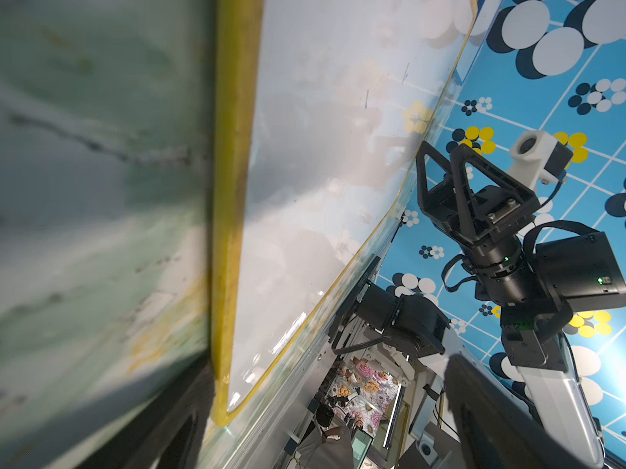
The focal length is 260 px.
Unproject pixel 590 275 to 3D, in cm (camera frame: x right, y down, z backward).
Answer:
(27.8, 3.9, -25.6)

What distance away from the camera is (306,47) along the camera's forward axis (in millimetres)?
59

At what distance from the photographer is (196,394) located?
8.8 cm

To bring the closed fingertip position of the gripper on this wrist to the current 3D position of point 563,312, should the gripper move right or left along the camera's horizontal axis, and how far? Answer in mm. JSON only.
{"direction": "right", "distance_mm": 264}

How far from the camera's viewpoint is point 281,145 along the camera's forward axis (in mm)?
71

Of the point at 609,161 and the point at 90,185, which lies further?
the point at 609,161

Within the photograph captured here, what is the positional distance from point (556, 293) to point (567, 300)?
0.015 meters

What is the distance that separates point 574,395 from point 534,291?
0.130m

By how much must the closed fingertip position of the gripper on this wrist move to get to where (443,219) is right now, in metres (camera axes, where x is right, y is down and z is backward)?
(0.150, -0.063, -0.204)

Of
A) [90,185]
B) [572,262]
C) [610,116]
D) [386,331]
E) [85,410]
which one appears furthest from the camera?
[610,116]

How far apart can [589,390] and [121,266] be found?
3.287 feet

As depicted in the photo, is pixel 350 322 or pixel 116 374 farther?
pixel 350 322

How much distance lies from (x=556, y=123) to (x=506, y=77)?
137 mm

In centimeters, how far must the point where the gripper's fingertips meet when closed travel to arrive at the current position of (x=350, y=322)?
38.6

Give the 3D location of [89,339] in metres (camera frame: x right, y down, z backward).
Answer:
(-0.044, 0.019, -0.053)

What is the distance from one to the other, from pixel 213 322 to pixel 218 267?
0.081 feet

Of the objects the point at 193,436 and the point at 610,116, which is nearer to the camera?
the point at 193,436

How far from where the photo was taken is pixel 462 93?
0.587m

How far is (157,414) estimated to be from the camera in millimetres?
70

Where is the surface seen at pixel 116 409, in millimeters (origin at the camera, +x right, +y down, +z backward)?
(-51, 42, -71)

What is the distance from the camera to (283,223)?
0.101 meters

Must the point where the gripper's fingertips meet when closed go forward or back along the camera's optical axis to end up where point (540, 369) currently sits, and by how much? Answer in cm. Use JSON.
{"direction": "forward", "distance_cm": 20.9}

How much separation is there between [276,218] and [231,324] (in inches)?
1.54

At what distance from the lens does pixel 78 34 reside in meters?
0.031

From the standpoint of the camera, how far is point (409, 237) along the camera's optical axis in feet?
2.503

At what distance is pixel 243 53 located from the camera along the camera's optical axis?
0.153 feet

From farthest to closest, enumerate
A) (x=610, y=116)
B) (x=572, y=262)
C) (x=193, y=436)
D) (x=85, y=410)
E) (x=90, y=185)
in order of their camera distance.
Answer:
(x=610, y=116) > (x=572, y=262) > (x=193, y=436) > (x=85, y=410) > (x=90, y=185)
